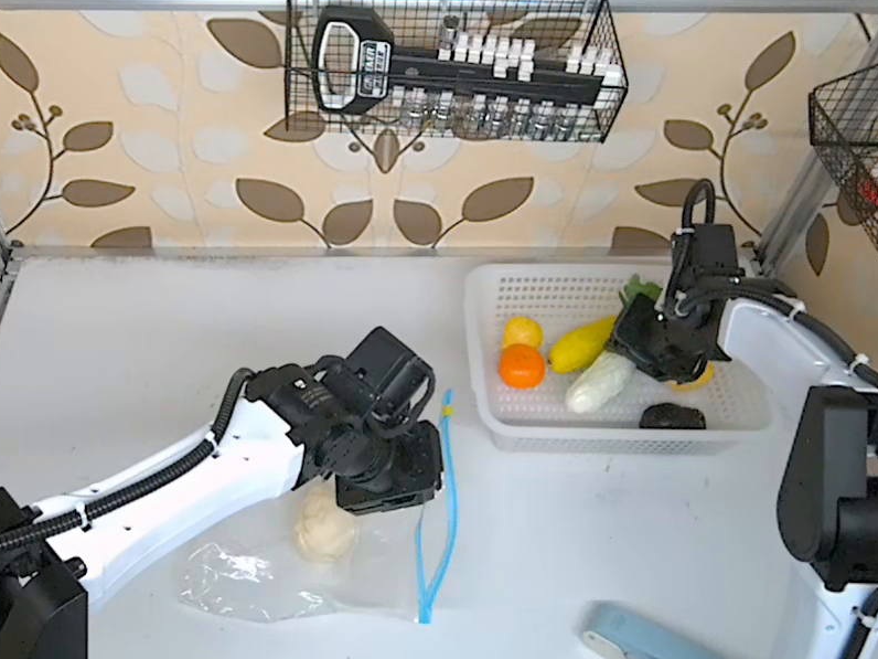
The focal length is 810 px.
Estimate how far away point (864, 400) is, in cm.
57.9
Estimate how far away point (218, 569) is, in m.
0.901
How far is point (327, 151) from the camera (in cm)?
112.8
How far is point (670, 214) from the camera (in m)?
1.200
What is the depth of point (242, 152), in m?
1.134
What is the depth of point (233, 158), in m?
1.139
